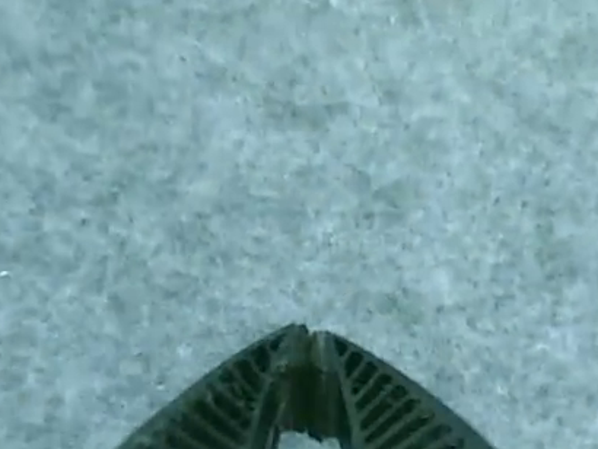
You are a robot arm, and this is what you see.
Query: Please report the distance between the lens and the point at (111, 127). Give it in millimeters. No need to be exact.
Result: 136
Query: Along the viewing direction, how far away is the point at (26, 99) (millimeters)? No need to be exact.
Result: 137
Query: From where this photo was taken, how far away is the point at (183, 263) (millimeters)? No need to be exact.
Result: 133
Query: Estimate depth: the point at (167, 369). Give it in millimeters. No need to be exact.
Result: 131
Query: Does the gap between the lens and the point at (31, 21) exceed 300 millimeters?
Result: no
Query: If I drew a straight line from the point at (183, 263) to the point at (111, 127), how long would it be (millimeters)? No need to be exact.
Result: 31
